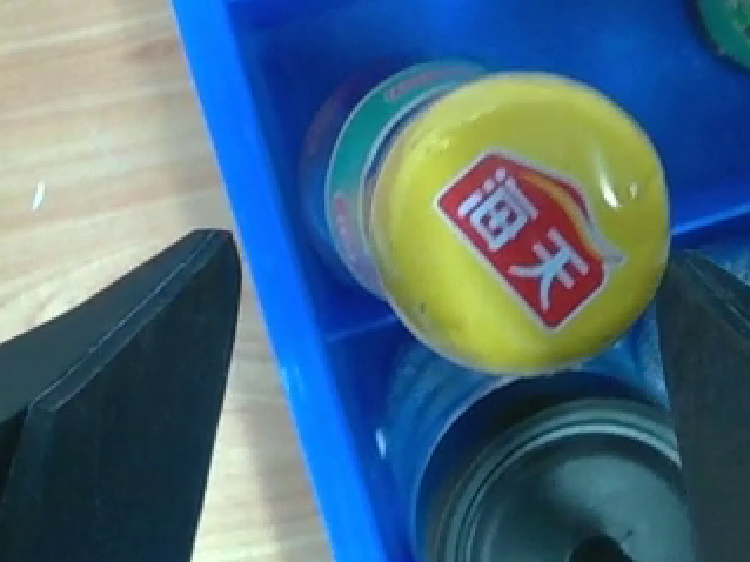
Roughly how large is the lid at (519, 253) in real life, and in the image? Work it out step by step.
Actual size ≈ 3.1 cm
Edges: (519, 74), (519, 372)
Size in pixels = 372 - 74 = 298 px
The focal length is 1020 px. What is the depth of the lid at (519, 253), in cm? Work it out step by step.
Distance from the camera = focal length · actual size / size in pixels = 1020 · 3.1 / 298 = 10.6 cm
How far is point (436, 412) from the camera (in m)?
0.221
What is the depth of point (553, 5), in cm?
30.4
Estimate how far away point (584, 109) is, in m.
0.107
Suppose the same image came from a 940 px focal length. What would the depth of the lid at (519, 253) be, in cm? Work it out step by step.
Distance from the camera = focal length · actual size / size in pixels = 940 · 3.1 / 298 = 9.8 cm
